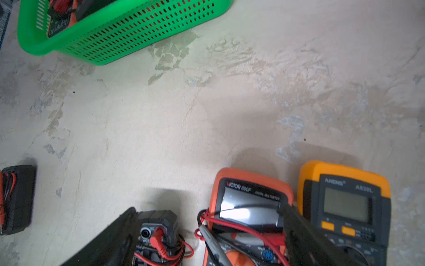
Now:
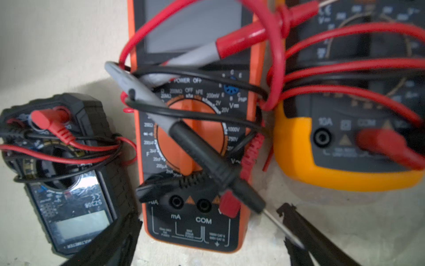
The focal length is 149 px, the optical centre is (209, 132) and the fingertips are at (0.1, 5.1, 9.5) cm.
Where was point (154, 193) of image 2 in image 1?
out of view
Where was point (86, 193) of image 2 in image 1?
out of view
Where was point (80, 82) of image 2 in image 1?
[159, 186]
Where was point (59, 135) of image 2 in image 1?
[161, 252]
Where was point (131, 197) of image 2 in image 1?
out of view
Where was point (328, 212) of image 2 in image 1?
out of view
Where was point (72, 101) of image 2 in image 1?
[167, 223]
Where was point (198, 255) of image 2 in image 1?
out of view
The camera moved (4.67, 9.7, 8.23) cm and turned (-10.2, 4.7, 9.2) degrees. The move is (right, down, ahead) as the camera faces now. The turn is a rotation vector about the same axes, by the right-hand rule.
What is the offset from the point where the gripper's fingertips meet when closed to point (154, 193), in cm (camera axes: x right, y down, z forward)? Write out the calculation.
Same point in image 1: out of view, so can't triangulate
Depth by eye ≈ 9.1 cm
Right of the camera ≈ -3.4 cm
Down from the camera ≈ 3.5 cm
From the fingertips = (right, down, depth) - fingertips = (-3.4, 3.5, 9.1) - (0.1, 5.1, 9.5) = (-3.5, -1.6, -0.4) cm
Between the fingers? maybe
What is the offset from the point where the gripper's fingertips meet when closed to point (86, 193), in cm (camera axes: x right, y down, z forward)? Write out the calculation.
Same point in image 1: out of view, so can't triangulate
Depth by eye ≈ 11.5 cm
Right of the camera ≈ -9.5 cm
Down from the camera ≈ 4.4 cm
From the fingertips = (right, down, depth) - fingertips = (-9.5, 4.4, 11.5) - (0.1, 5.1, 9.5) = (-9.6, -0.7, 2.0) cm
Between the fingers? no
